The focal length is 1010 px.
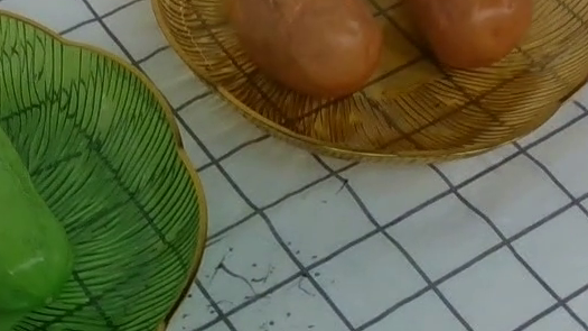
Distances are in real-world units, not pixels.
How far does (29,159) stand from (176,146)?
8.5 centimetres

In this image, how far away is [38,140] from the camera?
1.659 feet

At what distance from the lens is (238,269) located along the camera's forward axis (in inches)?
18.99

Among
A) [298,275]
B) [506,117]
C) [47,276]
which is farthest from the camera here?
[506,117]

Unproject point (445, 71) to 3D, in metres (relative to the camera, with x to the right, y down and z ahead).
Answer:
(0.083, -0.051, 0.574)

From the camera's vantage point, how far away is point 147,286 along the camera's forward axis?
455mm

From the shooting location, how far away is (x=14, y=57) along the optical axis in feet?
1.66

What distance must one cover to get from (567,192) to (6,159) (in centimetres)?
28.5

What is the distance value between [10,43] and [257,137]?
13.3 cm

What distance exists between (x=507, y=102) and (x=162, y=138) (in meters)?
0.20

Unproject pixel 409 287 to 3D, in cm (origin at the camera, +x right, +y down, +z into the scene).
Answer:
(5.6, 5.9, 49.0)

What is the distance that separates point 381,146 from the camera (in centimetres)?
53.7

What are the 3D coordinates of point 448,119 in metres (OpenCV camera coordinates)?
(0.082, -0.024, 0.554)

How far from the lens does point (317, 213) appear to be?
0.51 m

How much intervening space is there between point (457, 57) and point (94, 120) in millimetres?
195

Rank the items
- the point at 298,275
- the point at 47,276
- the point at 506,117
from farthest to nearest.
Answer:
the point at 506,117, the point at 298,275, the point at 47,276

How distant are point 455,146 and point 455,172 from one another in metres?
0.01

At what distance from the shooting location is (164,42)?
557mm

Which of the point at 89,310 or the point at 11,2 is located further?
the point at 11,2

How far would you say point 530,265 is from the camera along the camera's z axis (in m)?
0.51

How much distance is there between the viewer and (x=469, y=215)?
1.707ft

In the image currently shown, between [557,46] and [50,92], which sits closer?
[50,92]
